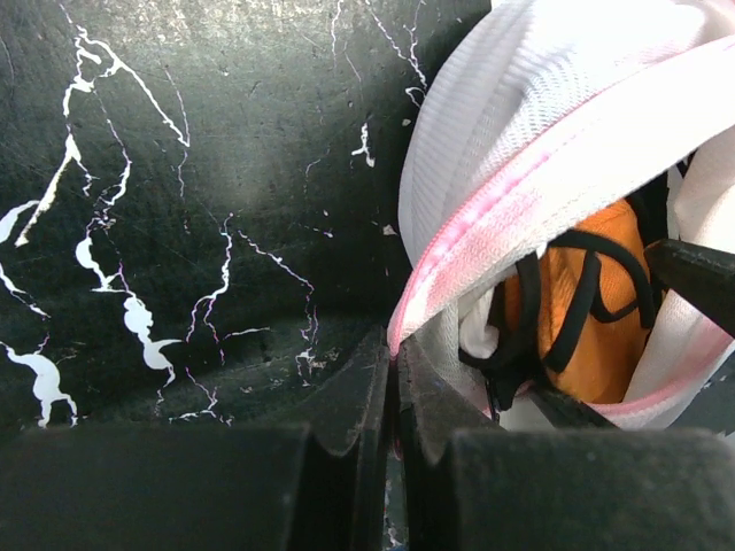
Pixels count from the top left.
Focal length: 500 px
Prompt: Find the depth of point (477, 183).
Response: Around 4.5 inches

Prompt: what is distance of point (26, 227) to the camera
Response: Around 6.1 inches

Prompt: which one closer to camera, point (100, 31) or point (160, 328)?
Response: Point (100, 31)

Prompt: Please identify which of point (642, 324) and point (373, 247) is nearest the camera.
Response: Point (642, 324)

Prompt: depth from camera for point (333, 94)
Response: Around 7.1 inches

Prompt: how far is it point (26, 227) to point (642, 324)
Response: Around 8.0 inches

